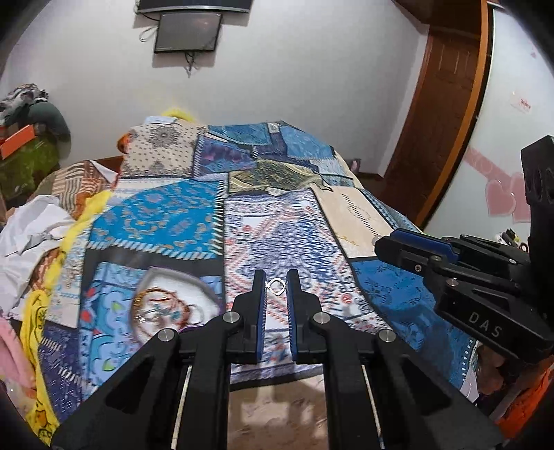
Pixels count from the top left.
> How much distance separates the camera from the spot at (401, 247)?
0.132 m
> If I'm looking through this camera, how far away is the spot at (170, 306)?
0.186 m
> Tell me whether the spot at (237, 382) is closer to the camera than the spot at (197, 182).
Yep
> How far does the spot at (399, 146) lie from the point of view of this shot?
1.854 m
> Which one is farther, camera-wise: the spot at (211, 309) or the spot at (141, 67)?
The spot at (141, 67)
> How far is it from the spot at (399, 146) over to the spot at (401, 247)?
2.240 m
